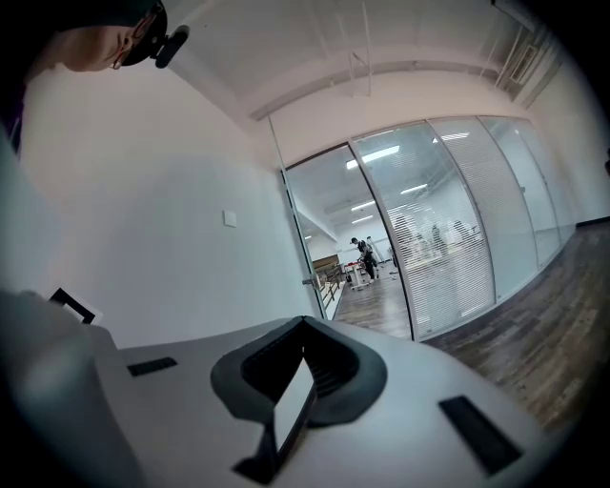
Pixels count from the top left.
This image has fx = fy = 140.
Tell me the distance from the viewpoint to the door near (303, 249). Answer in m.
1.56 meters
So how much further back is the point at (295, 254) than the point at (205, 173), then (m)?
0.84 meters
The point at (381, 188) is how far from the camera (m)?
1.31 meters
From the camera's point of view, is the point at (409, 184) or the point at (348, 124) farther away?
the point at (348, 124)
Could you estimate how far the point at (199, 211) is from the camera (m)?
0.58 meters
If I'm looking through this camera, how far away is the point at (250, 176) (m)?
1.09 meters
